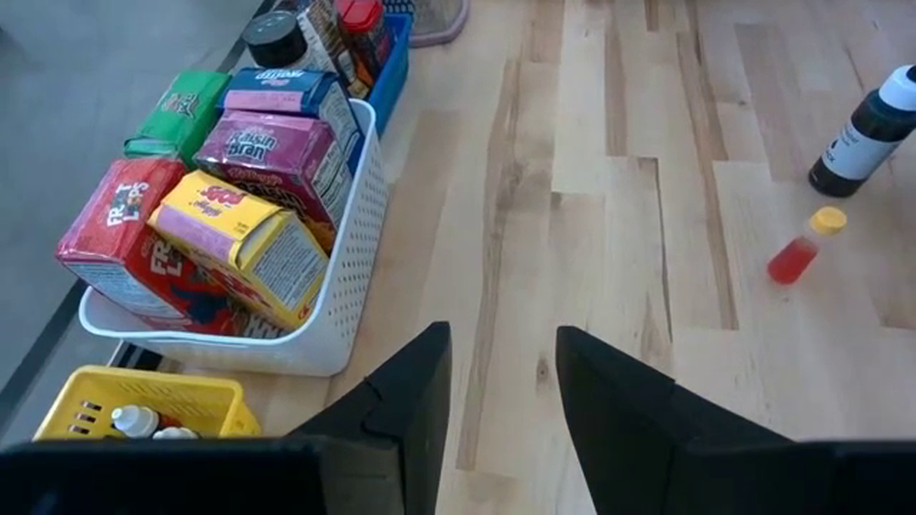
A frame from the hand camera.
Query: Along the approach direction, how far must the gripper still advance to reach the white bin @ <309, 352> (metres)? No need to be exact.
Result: around 0.14 m
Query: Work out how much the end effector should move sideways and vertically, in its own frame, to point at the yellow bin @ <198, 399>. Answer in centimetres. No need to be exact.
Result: left 17 cm and down 12 cm
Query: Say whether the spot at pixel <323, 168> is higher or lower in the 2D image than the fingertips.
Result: higher
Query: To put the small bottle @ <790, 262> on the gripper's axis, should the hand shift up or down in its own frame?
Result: down
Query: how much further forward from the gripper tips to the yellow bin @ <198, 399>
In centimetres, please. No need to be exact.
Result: around 14 cm
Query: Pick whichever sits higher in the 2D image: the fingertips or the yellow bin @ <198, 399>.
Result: the fingertips
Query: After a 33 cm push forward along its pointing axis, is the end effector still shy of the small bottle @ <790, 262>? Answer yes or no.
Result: no
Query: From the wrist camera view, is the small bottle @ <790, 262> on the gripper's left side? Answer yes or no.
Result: no
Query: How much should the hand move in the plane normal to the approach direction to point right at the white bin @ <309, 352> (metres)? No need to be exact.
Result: left 0.10 m and down 0.08 m
